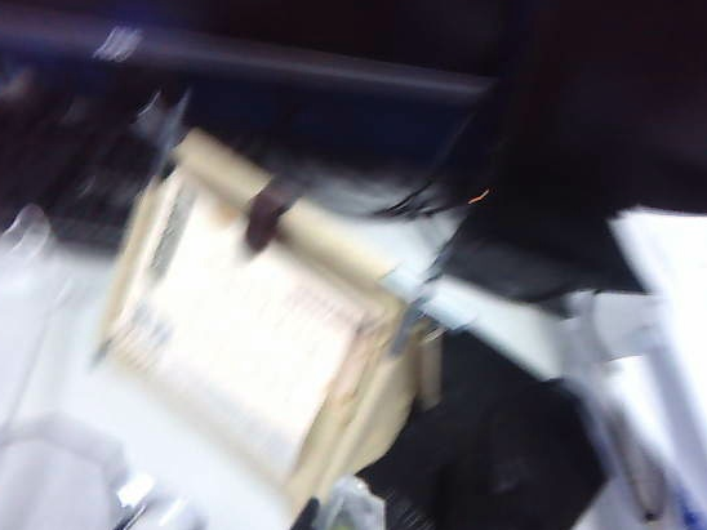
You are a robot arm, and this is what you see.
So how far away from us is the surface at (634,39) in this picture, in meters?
0.427 m

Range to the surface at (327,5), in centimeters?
46.9 cm

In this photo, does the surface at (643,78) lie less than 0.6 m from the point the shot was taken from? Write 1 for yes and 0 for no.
1

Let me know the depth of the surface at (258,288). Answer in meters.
0.327 m

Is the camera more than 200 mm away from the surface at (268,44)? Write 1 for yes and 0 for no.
1

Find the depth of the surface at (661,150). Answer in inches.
18.3 in

